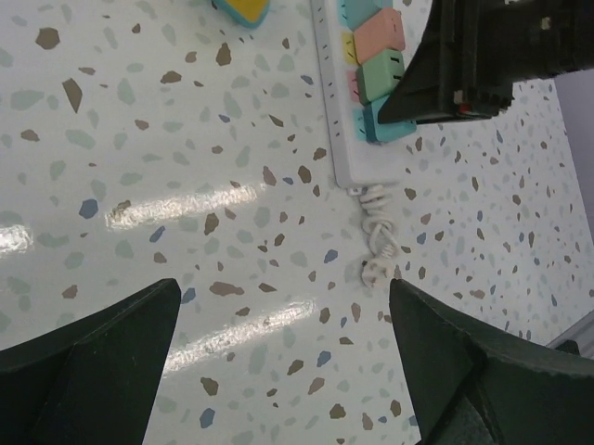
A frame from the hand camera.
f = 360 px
Prompt: Which side of the fingers is the power strip @ (364, 164) on, and how far over, in inches? Positive means left.
Response: -2.9

Prompt: How far should the end effector advance along its axis to be level with the power strip @ (364, 164), in inches?
Response: 8.5

